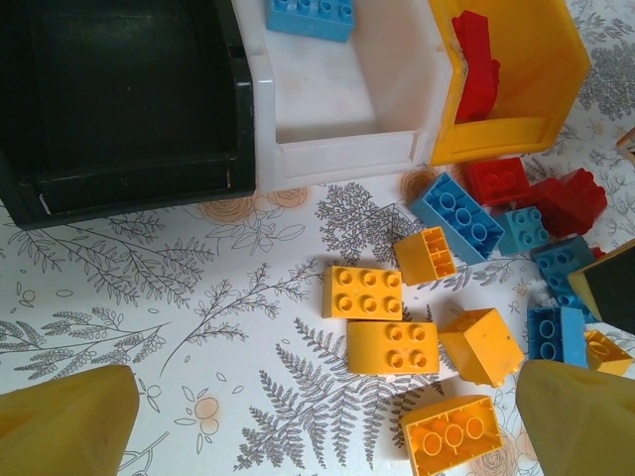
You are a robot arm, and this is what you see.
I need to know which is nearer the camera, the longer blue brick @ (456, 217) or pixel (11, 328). pixel (11, 328)
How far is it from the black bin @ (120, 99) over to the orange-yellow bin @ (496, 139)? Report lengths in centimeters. 25.8
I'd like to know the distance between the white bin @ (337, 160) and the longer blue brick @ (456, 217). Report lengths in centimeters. 9.8
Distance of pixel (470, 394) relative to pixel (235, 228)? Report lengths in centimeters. 19.7
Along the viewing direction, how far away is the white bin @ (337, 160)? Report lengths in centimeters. 23.7
